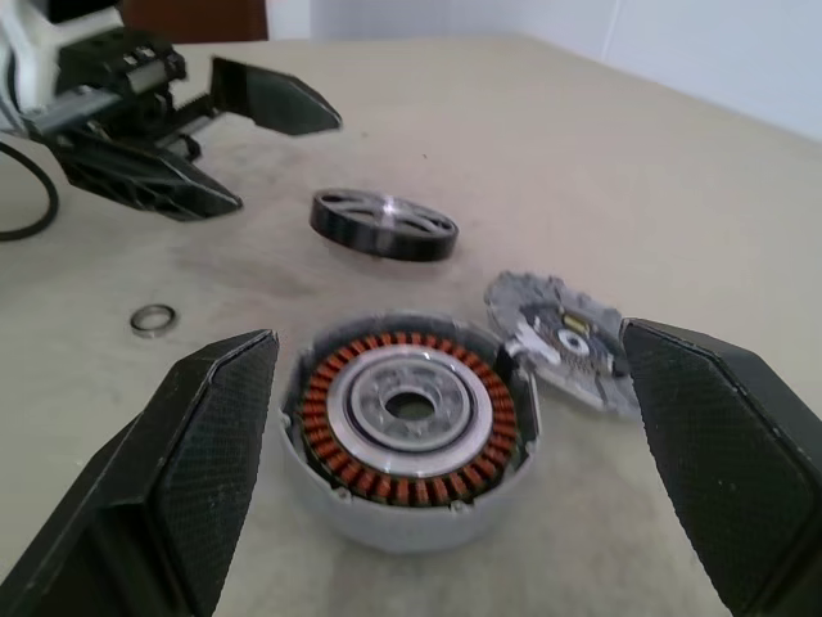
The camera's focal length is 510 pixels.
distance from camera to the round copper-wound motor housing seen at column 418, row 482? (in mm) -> Close to 132 mm.
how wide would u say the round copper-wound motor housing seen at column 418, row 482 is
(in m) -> I'd say 0.072 m.
